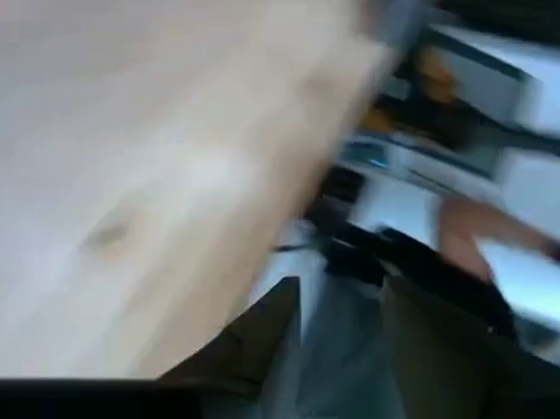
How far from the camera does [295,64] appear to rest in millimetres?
227

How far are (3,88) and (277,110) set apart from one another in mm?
148

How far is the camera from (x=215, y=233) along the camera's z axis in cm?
22.5

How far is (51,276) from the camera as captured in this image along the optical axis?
13.5 cm

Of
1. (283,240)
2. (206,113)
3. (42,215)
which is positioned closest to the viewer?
(42,215)

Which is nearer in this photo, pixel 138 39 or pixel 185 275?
pixel 138 39

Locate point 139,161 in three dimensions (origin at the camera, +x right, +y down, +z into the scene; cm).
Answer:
(-4.9, -1.7, 14.9)

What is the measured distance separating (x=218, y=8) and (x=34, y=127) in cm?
7.8

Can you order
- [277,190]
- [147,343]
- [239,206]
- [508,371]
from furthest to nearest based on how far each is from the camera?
[277,190] > [239,206] > [147,343] > [508,371]

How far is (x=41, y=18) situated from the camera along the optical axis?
3.91 inches

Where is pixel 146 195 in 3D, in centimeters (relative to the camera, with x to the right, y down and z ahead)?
(-5.0, -0.5, 16.1)

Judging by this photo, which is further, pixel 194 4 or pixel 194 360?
pixel 194 4

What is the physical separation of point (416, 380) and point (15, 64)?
110 mm

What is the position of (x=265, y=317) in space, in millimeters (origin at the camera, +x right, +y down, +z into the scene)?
(-3, 20, 77)

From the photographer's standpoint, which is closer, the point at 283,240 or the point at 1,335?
the point at 1,335

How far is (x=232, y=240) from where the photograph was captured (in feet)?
0.82

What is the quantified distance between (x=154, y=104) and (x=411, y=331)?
4.34 inches

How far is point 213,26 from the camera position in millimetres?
154

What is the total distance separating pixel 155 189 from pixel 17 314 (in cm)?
6.2

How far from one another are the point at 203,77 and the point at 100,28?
0.166ft

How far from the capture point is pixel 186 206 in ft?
0.62

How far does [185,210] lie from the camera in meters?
0.19

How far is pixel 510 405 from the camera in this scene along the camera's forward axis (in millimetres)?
48
